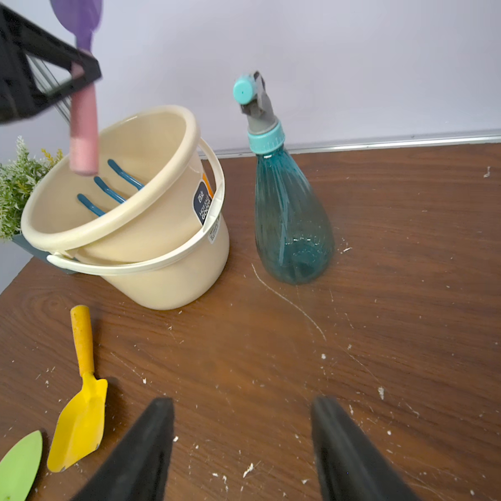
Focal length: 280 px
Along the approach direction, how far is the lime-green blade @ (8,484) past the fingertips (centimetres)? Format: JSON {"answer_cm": 11.4}
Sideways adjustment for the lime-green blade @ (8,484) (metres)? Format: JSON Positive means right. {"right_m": -0.260}
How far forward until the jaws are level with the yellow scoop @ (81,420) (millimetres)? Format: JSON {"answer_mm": 155}
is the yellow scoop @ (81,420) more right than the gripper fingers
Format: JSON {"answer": false}
